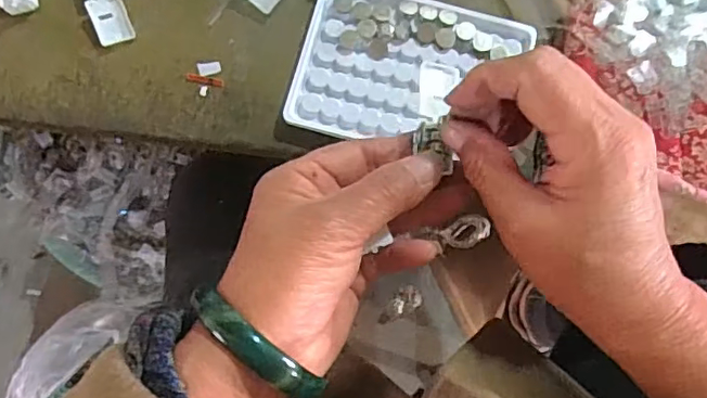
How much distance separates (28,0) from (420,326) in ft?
2.60

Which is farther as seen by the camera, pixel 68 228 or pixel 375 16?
pixel 68 228

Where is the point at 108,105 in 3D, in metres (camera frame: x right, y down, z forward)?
(-0.140, -0.054, 0.359)

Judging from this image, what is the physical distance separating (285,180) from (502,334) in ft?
0.79

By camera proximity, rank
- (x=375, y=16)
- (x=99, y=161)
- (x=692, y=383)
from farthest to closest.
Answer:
(x=99, y=161) > (x=375, y=16) > (x=692, y=383)

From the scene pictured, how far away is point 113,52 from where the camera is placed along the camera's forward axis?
1.204 ft

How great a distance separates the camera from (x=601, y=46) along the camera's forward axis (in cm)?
34.3

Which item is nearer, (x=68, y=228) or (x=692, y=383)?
(x=692, y=383)

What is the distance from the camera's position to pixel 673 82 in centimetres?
33.8

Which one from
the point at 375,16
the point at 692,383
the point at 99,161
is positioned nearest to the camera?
the point at 692,383

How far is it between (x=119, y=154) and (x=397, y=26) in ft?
1.78

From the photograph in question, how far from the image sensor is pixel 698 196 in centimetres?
32.4

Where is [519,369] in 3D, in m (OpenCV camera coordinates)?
(0.120, 0.122, 0.430)

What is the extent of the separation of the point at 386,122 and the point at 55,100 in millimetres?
190

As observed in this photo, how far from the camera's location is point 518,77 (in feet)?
0.75

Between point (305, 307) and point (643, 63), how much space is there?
241mm

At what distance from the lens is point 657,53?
33.9cm

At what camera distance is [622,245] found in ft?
0.75

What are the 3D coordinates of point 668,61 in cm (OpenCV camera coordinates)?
(18.1, -7.9, 33.8)

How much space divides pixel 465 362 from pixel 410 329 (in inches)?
23.51

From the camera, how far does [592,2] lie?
34.5 centimetres

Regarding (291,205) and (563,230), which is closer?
(563,230)

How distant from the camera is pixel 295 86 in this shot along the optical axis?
34.9cm
